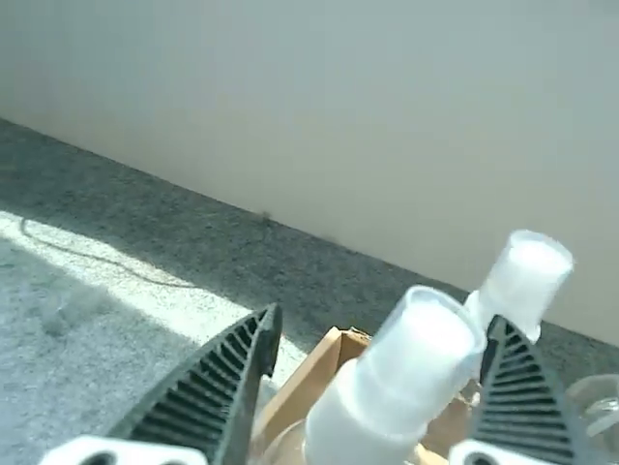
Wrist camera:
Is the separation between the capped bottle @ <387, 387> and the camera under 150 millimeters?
Yep

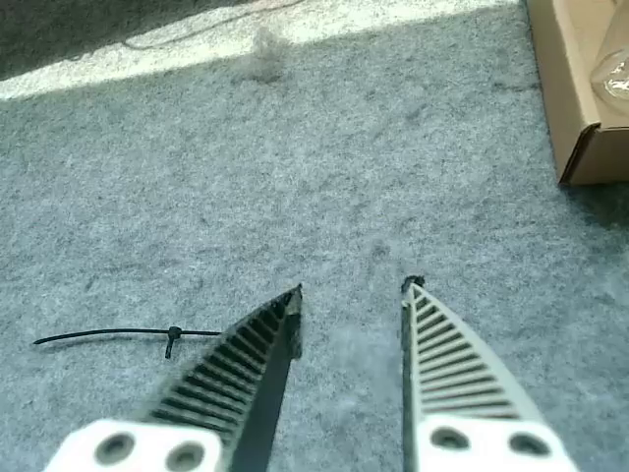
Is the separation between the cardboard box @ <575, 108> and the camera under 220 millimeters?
Yep

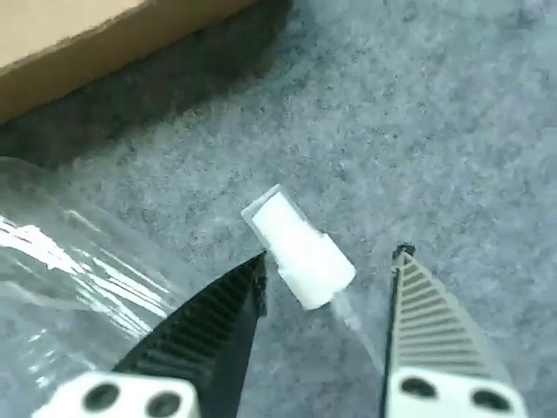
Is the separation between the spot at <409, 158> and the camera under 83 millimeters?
Nope

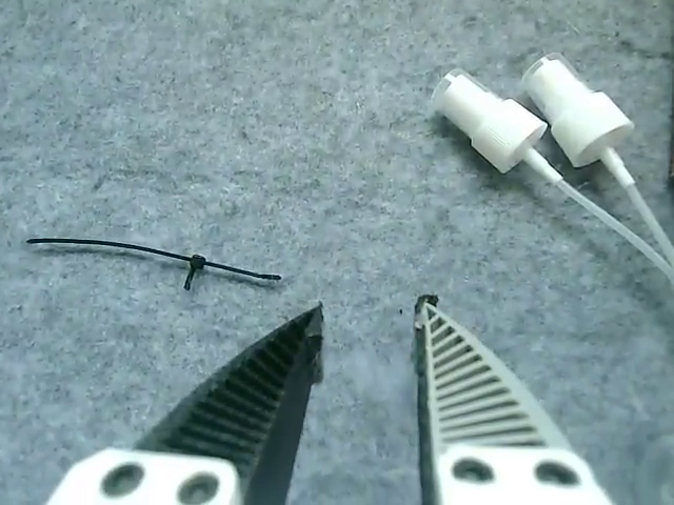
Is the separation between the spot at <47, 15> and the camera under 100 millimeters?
Nope

